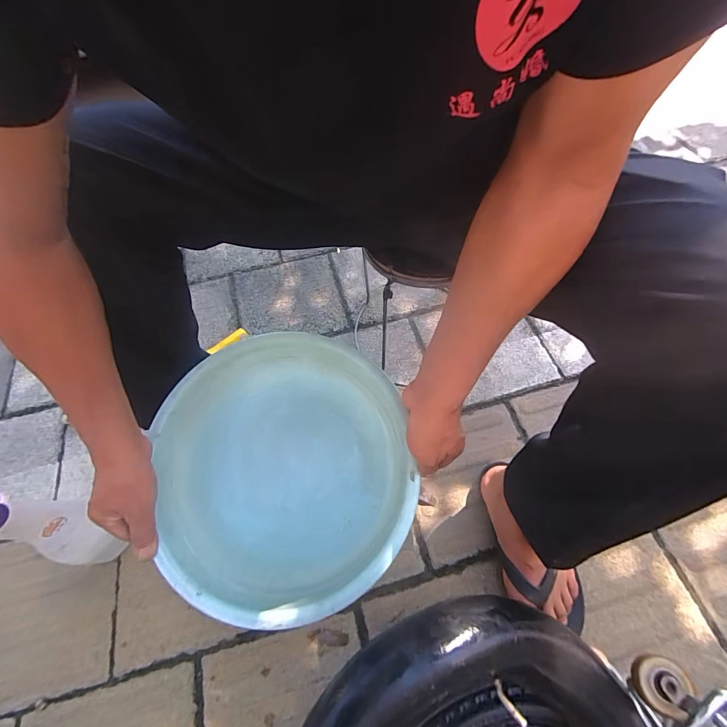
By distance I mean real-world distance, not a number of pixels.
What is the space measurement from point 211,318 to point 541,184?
744 millimetres

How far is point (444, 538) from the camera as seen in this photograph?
0.62 m

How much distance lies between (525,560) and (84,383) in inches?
23.78

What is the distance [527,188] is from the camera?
27.6 cm

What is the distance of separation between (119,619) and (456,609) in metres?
0.56

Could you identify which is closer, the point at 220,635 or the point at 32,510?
the point at 220,635

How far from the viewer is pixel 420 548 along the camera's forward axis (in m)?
0.61

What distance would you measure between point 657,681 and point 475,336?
34.9 cm

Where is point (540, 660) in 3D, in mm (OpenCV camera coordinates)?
(147, 247, 304)

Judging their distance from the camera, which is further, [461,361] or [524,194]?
[461,361]

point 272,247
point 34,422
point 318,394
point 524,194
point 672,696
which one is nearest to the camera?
point 524,194

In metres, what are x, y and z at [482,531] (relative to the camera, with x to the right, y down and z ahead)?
(0.202, 0.286, 0.619)

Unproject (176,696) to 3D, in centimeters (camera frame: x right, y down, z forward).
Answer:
(-26.7, 47.7, 52.3)

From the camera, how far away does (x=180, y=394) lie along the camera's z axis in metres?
0.53

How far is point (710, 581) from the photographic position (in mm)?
565

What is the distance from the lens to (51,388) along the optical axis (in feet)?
1.18

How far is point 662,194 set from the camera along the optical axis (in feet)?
0.93

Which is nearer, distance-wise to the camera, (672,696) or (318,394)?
(672,696)

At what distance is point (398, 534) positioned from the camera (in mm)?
458

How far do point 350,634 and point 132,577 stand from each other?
14.21 inches

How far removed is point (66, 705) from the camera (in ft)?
1.70

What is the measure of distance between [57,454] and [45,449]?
27mm

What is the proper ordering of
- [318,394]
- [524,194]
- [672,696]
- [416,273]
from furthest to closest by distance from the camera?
[318,394]
[416,273]
[672,696]
[524,194]
